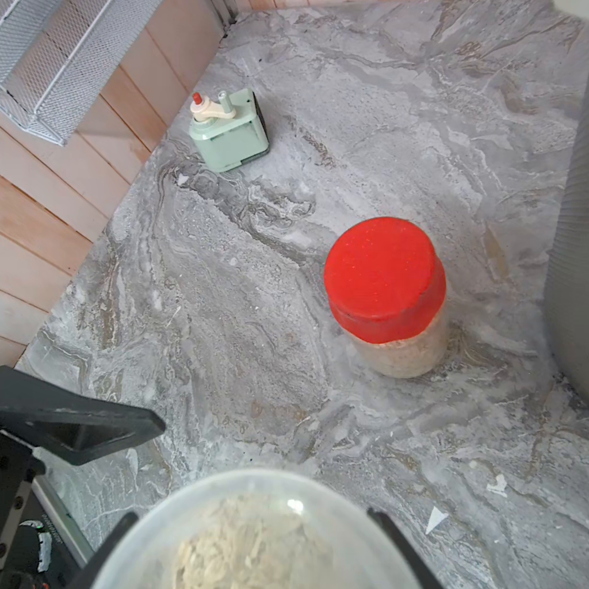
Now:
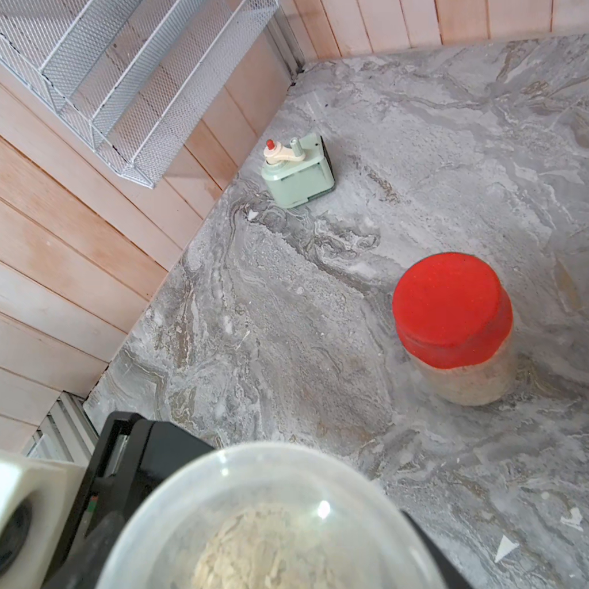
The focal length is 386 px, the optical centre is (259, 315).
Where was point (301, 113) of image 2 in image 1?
[234, 67]
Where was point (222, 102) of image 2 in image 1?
[145, 51]
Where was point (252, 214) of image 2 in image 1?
[182, 178]
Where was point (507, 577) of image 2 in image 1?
[436, 548]
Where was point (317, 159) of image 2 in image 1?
[249, 117]
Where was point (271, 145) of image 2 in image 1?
[198, 99]
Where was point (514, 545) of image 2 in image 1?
[444, 515]
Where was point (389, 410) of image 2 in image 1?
[324, 386]
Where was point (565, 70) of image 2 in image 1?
[496, 31]
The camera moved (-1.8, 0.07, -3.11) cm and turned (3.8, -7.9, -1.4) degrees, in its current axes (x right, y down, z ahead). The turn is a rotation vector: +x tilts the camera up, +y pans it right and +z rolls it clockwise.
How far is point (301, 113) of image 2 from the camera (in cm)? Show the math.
Same point in image 1: (234, 67)
Lens distortion: small, but non-square pixels can throw off triangulation
Estimated depth ~ 65.1 cm
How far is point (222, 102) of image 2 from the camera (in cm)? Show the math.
Same point in image 1: (145, 51)
Lens distortion: small, but non-square pixels can throw off triangulation
Estimated depth ~ 69.5 cm
